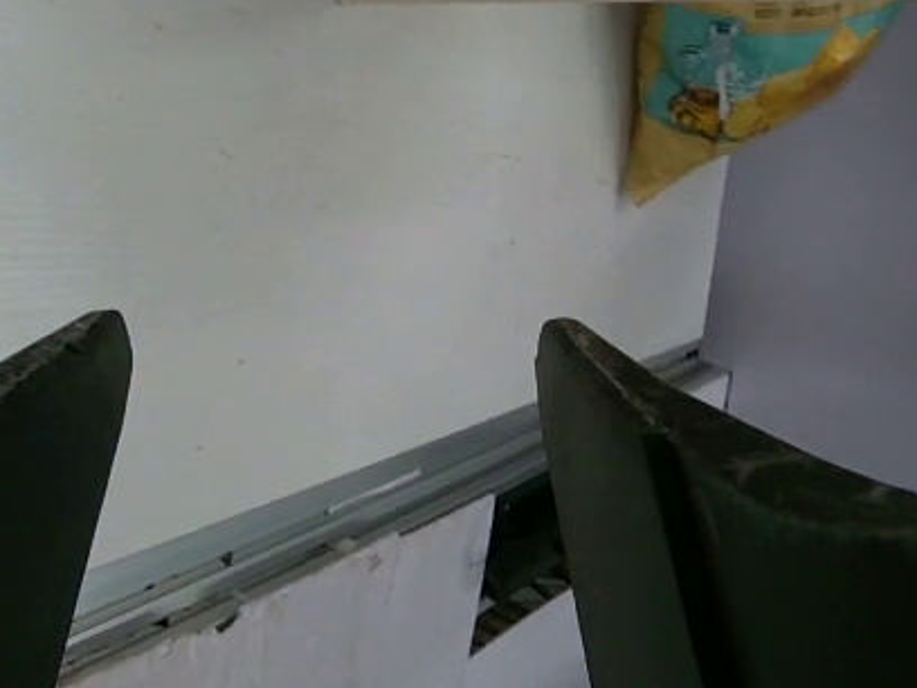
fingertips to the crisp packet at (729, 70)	43.6 cm.
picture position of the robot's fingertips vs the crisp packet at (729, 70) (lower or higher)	Lower.
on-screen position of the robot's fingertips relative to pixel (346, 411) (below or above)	Above.
